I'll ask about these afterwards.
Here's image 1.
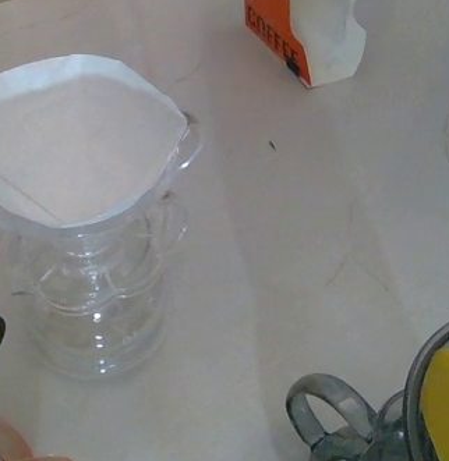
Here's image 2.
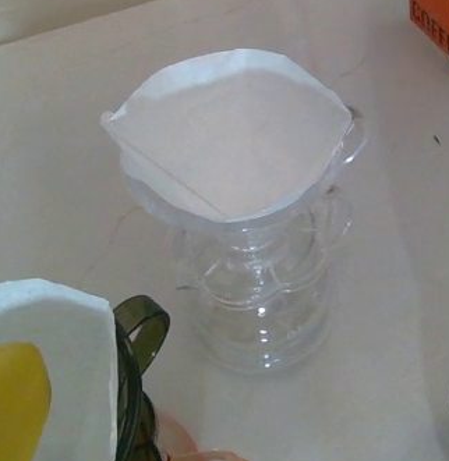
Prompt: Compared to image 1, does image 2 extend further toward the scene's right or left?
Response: left

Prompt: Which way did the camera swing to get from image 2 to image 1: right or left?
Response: right

